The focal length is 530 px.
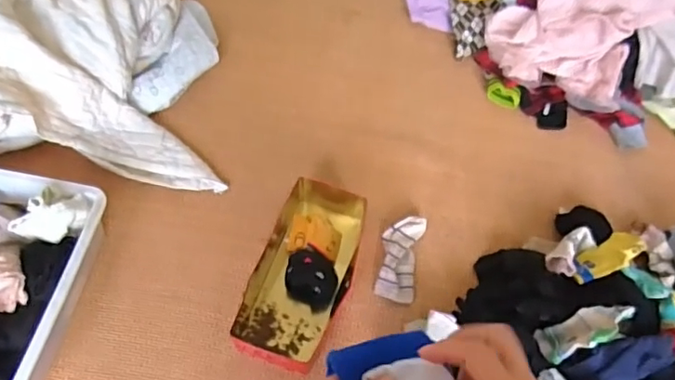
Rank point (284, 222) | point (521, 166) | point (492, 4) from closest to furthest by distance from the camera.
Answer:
point (284, 222), point (521, 166), point (492, 4)

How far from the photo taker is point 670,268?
0.873m

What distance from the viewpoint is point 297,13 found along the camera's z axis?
3.756 feet

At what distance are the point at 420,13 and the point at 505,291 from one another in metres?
0.629

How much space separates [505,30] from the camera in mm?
1060

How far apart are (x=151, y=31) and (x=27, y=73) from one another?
0.231m

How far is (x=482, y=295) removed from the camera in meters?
0.826

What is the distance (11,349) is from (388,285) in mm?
550

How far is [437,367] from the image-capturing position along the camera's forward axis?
384mm

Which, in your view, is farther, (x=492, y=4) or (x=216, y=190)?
(x=492, y=4)

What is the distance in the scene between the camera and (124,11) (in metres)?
0.959

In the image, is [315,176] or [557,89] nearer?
[315,176]

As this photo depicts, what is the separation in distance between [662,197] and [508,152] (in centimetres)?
28.3

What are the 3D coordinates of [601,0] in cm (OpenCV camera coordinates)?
(49.9, -35.9, 100.4)

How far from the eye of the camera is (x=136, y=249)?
0.893 metres

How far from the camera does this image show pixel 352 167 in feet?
3.141

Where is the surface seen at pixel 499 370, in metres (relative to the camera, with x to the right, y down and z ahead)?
(0.106, 0.118, 0.348)

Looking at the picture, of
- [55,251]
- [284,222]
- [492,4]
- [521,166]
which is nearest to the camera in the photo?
[55,251]

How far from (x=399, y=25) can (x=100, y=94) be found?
0.615 m

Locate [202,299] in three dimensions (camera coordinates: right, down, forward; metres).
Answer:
(-0.224, 0.181, 0.877)

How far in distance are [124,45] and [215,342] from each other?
0.552m

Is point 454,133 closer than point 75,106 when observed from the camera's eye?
No

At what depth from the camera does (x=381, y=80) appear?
3.520 ft
